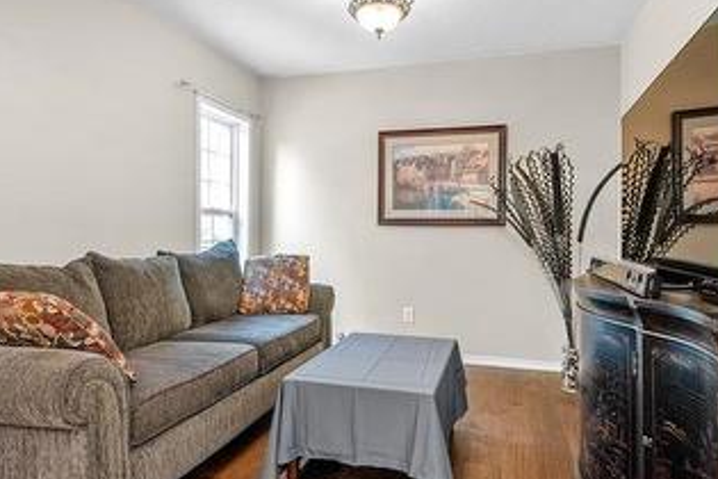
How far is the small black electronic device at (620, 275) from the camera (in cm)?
139.9
